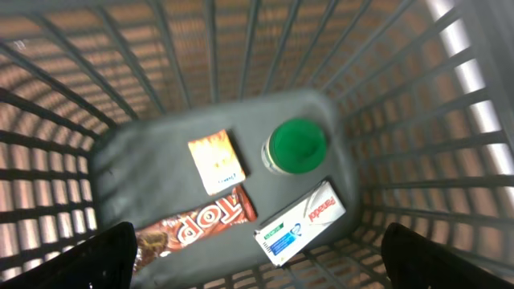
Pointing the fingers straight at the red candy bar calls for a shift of 11.9cm left and 17.8cm down.
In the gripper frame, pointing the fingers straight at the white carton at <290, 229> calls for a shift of 4.1cm right and 17.4cm down.
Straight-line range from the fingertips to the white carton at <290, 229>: 25.6cm.
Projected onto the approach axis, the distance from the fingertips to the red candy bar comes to 17.3cm.
